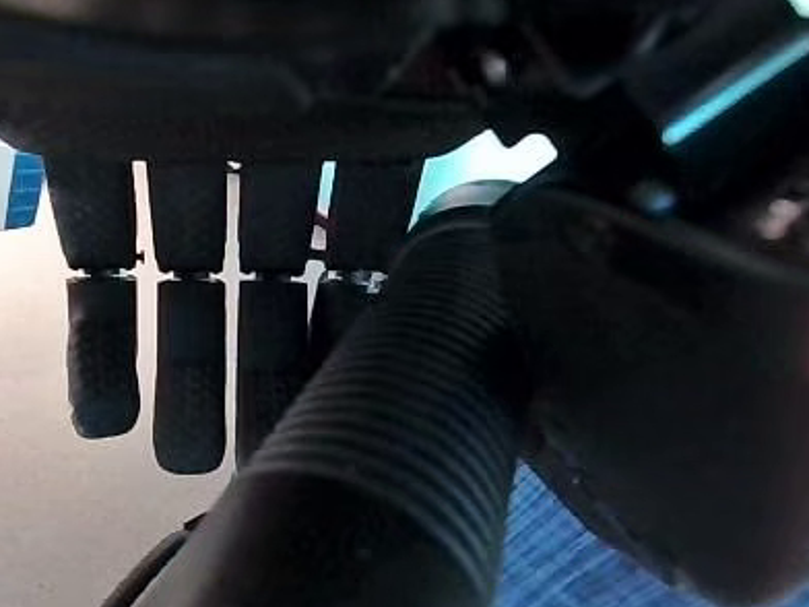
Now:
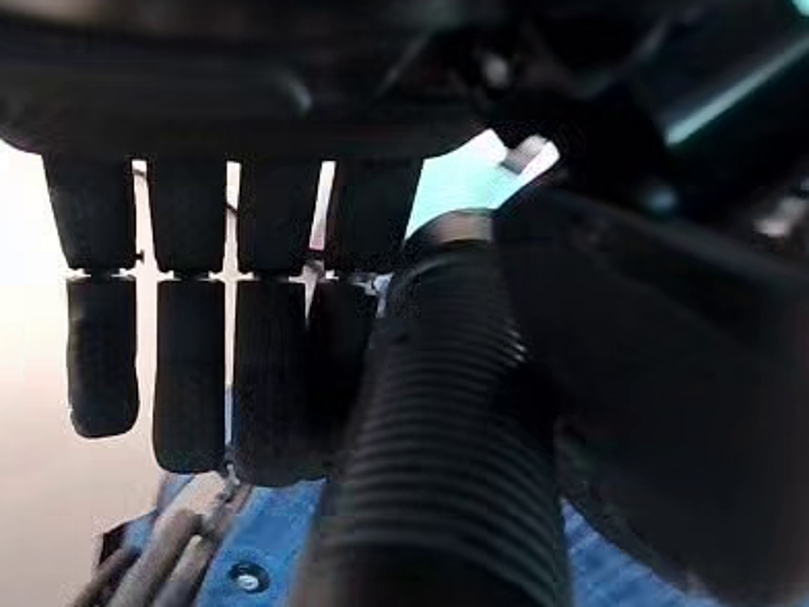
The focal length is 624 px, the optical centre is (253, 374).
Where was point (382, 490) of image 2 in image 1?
on the gripper
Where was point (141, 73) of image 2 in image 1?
on the gripper
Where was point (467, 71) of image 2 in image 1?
on the gripper
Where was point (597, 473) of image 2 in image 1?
on the gripper
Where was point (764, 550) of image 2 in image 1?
on the gripper
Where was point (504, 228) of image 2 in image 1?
on the gripper
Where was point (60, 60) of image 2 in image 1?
on the gripper
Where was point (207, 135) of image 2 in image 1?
on the gripper
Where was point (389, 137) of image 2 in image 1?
on the gripper
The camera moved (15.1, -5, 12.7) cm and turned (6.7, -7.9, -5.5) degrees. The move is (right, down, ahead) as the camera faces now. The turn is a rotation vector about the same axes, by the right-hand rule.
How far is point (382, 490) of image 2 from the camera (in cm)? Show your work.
Match in image 1: it moves with the camera, so can't triangulate
Depth ≈ 6.0 cm
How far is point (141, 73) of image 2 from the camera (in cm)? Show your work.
Match in image 1: it moves with the camera, so can't triangulate
Depth ≈ 6.3 cm
